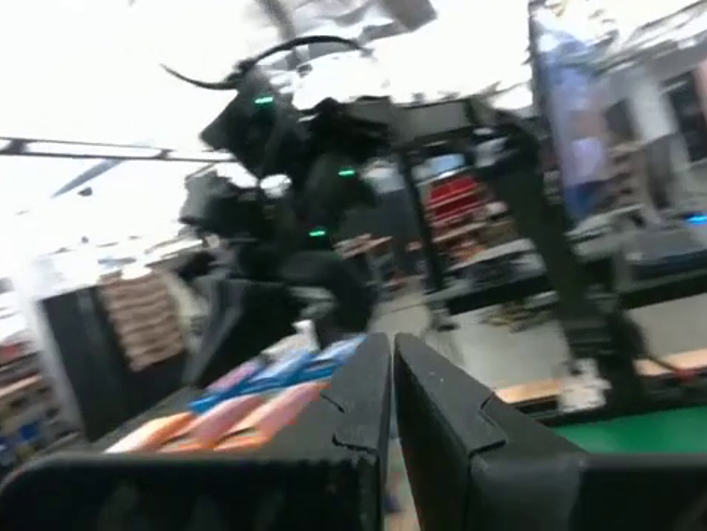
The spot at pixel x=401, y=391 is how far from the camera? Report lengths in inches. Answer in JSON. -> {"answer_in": 3}
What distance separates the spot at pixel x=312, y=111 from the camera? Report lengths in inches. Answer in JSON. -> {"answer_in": 15}
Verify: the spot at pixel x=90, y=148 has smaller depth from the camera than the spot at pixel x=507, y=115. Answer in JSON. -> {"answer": false}
